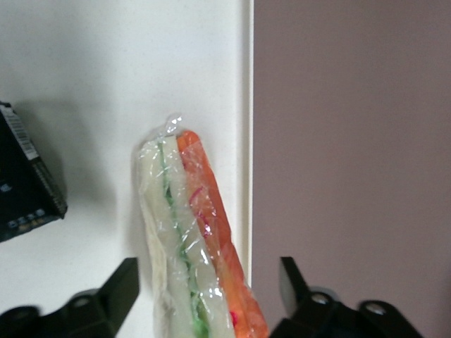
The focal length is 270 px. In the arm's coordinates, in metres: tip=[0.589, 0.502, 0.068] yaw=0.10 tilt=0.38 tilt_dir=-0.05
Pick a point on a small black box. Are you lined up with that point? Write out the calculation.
Small black box: at (32, 200)
Going straight down, the gripper lands at: (205, 253)
Gap right in the picture: about -0.093 m
Gap up in the picture: about 0.038 m
Picture right, in the arm's axes = (cos(yaw), sin(yaw)) = (cos(0.10), sin(0.10)) = (0.995, 0.100)
Picture up, in the arm's axes = (-sin(yaw), cos(yaw)) = (-0.100, 0.995)
Move = gap right * picture right + gap up * picture up = -0.093 * (0.995, 0.100) + 0.038 * (-0.100, 0.995) = (-0.096, 0.029) m
Target = tip + move = (0.589, 0.502) + (-0.096, 0.029) = (0.493, 0.531) m
Length of the move = sqrt((-0.096)^2 + 0.029^2) = 0.100 m
Lined up (within 0.02 m)? 0.100 >= 0.02, so no
